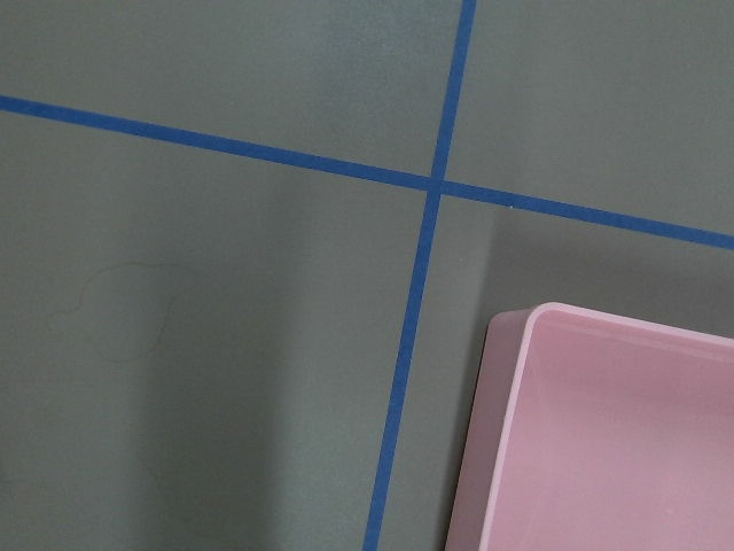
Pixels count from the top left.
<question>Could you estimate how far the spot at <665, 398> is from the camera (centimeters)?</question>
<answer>38.1 centimeters from the camera.</answer>
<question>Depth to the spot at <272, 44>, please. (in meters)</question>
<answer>It's 0.376 meters away.</answer>
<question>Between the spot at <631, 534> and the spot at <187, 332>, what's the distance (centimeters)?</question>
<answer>roughly 34.7 centimeters</answer>
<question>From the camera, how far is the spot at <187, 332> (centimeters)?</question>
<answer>Around 37.0 centimeters.</answer>
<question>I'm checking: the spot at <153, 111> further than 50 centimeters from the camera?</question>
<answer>Nope</answer>
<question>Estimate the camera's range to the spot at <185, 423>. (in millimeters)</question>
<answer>369 millimeters.</answer>
